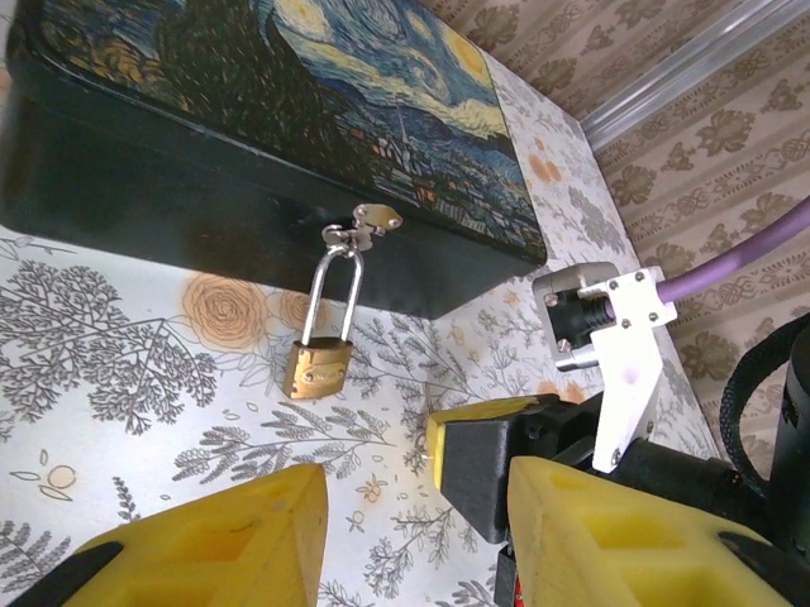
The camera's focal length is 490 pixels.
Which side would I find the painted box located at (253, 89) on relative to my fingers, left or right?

left

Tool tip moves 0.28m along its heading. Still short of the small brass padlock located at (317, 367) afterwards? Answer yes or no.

no

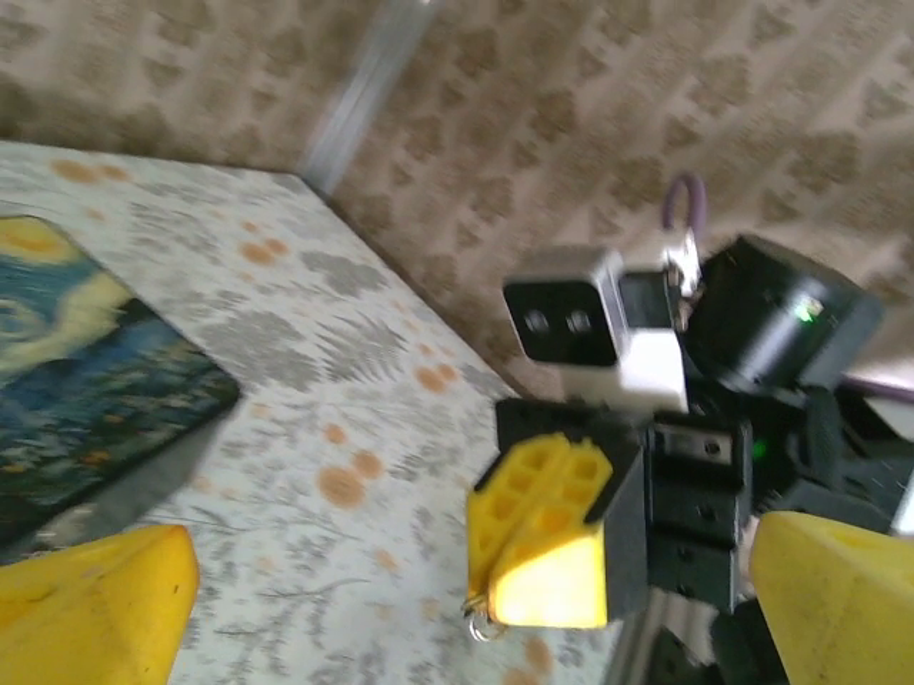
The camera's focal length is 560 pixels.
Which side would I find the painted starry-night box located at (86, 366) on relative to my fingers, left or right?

left

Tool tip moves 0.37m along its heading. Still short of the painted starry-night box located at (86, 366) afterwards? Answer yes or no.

no

